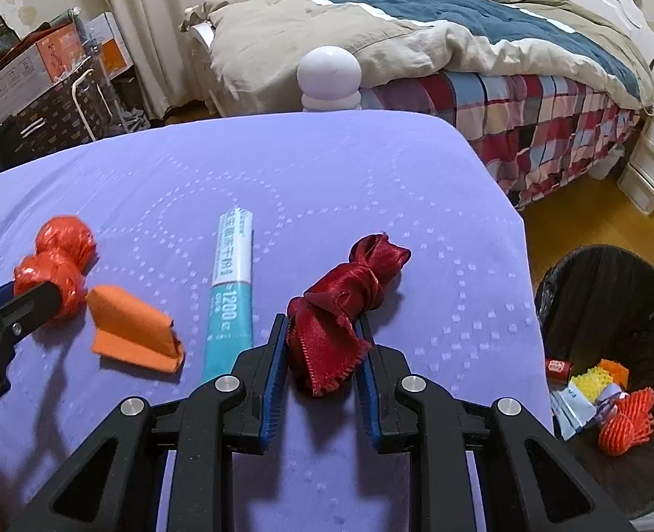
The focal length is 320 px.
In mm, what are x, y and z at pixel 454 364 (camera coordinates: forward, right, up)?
(117, 52, -41)

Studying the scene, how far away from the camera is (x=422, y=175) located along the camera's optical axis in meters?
0.189

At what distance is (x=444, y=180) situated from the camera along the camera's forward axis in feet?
0.608

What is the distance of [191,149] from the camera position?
232mm

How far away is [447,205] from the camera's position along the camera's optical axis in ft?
0.563

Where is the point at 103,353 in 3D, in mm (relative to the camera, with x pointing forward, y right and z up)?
(119, -106, -44)

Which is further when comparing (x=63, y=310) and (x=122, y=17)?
(x=122, y=17)

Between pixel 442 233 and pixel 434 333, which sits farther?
pixel 442 233

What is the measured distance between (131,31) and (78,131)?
926 millimetres

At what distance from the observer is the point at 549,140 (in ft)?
1.827

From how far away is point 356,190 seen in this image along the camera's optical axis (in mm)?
183

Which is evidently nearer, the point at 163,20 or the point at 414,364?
the point at 414,364

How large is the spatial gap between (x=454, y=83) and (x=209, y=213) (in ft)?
1.231

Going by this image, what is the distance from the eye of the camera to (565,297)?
256 millimetres

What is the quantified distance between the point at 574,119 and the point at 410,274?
816 mm

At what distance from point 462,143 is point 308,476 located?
0.766ft

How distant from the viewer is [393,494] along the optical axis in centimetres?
8.9
